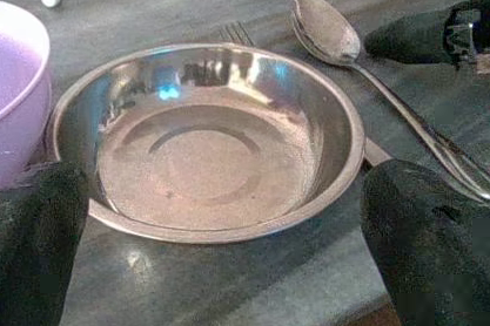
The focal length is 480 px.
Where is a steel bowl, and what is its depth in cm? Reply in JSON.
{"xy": [217, 143], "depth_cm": 24.7}
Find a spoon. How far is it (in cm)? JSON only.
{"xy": [327, 35], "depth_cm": 31.2}
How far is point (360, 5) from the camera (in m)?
0.377
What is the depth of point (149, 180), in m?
0.226
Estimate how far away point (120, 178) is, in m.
0.221
